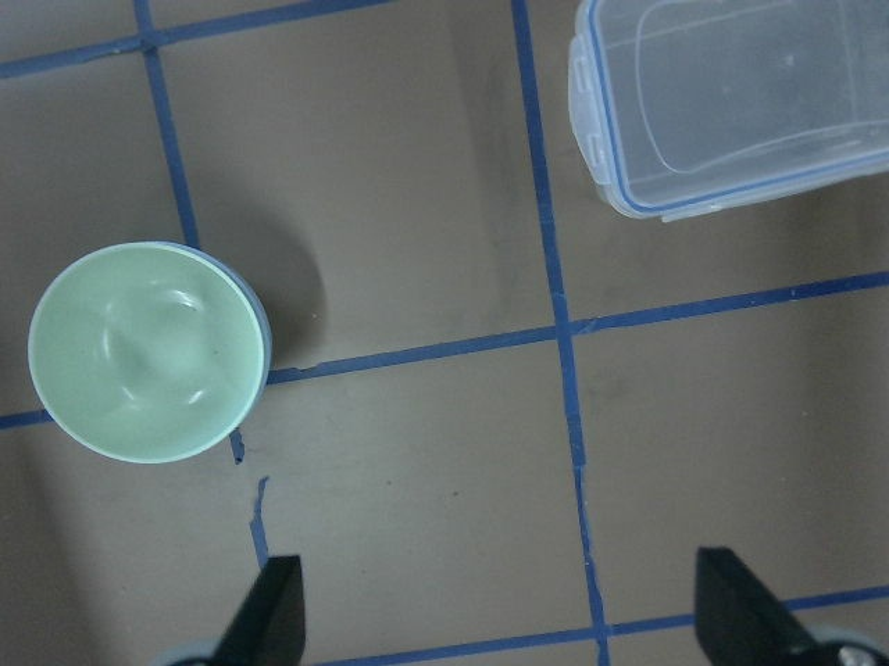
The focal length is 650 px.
how much do we translate the arm in the plane at right angles to the fingers to target the green bowl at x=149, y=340
=> 22.1 cm left, 2.0 cm up.
Ignoring left-right and up-down, how far ahead of the fingers along the gripper's pointing direction is the green bowl?
=> Approx. 29.4 cm.
